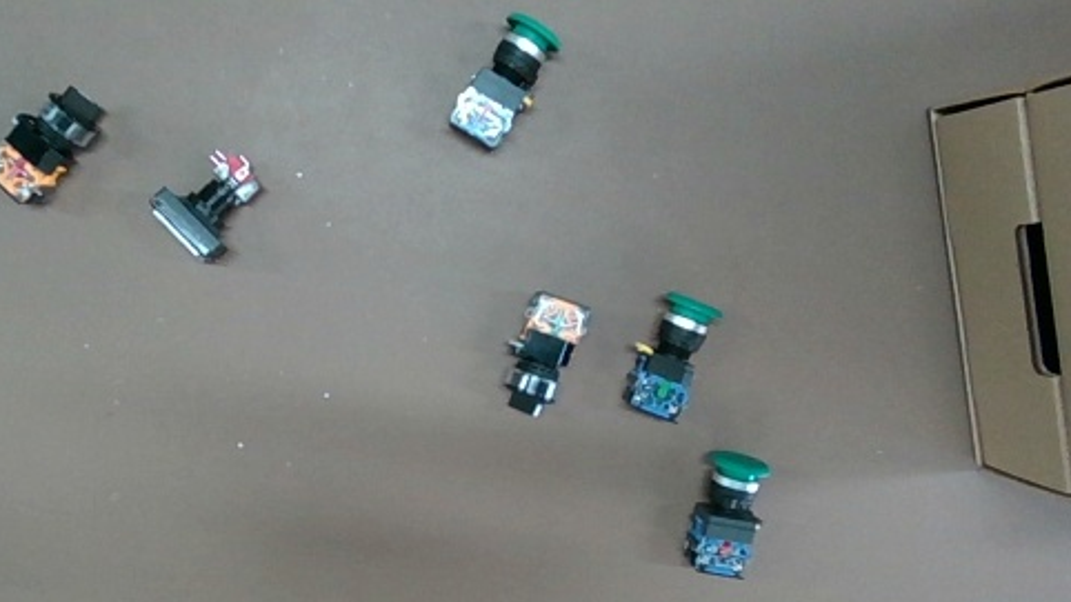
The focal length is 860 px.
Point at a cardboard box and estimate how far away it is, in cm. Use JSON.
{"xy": [1023, 158], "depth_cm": 47.6}
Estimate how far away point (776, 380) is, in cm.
57.1
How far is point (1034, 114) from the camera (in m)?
0.462
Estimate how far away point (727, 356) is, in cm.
56.9
